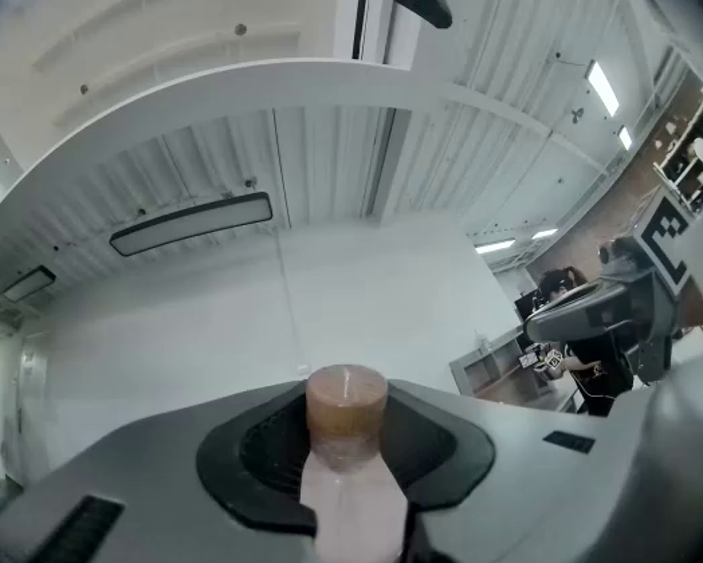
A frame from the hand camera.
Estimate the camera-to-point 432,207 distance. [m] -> 2.29
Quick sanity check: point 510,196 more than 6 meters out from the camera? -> Nope
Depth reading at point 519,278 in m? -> 4.99
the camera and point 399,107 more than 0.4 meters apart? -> Yep
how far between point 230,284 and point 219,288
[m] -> 0.10
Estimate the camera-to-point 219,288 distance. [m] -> 1.48
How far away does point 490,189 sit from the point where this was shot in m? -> 2.31
